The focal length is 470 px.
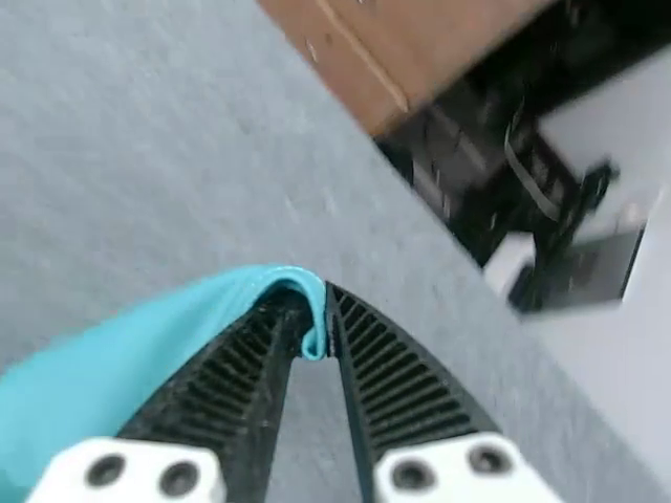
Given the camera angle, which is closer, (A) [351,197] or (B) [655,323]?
(A) [351,197]

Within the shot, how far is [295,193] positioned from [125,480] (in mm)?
239

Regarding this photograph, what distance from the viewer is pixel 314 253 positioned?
11.59 inches

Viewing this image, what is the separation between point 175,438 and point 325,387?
195mm

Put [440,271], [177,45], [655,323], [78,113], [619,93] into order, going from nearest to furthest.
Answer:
[78,113] < [177,45] < [440,271] < [655,323] < [619,93]

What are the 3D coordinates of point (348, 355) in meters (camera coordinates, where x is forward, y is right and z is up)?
(0.106, 0.004, -0.025)

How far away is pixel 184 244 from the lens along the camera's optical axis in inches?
10.20

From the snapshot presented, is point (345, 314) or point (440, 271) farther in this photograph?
point (440, 271)

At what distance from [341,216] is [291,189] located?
1.47 inches

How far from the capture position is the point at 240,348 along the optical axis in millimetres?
106

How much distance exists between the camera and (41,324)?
219mm

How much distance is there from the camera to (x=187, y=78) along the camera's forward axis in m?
0.290

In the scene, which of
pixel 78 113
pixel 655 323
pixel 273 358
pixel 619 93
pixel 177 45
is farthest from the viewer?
pixel 619 93

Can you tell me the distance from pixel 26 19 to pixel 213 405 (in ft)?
0.870

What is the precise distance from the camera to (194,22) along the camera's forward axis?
0.304m

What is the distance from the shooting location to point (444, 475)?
73mm

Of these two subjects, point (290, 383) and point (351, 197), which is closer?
point (290, 383)

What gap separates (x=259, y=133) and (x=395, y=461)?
0.837ft

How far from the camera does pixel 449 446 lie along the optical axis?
0.078 meters

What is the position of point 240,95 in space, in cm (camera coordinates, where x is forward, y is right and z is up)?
(30.3, -5.7, 9.5)

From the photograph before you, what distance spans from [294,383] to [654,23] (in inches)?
57.37

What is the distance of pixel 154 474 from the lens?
0.073 metres

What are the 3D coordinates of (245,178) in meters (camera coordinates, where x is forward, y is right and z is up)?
(0.288, -0.051, 0.040)
